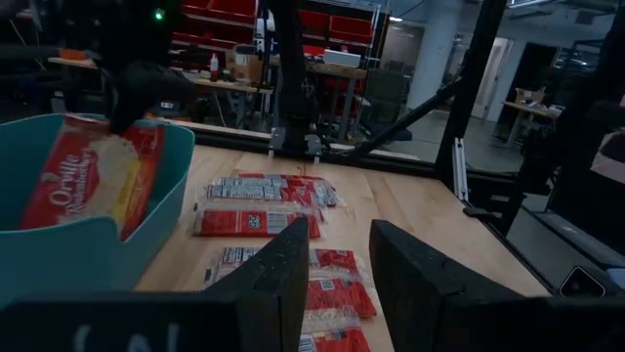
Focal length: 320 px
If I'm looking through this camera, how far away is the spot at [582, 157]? Depth: 2421 mm.
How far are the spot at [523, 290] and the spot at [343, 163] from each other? ~470 mm
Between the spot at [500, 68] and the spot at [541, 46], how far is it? About 605 mm apart.
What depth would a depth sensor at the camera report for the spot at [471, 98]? Close to 731 mm.
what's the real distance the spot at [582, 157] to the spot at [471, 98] I'd say 2404 mm.
